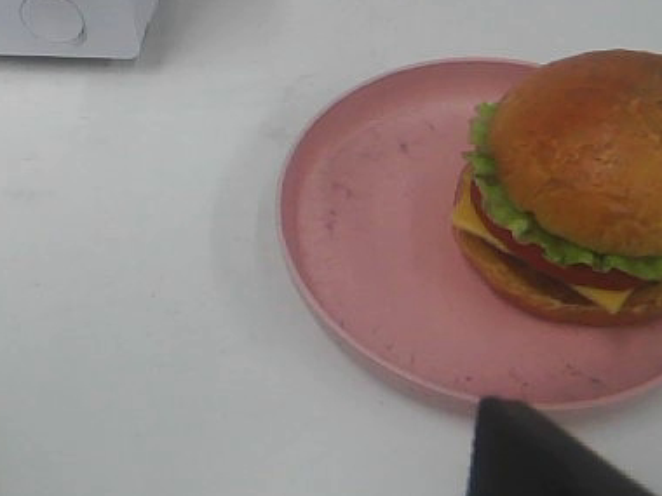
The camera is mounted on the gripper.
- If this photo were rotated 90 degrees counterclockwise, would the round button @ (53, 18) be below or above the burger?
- below
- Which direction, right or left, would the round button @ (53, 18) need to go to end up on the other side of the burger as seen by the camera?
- right
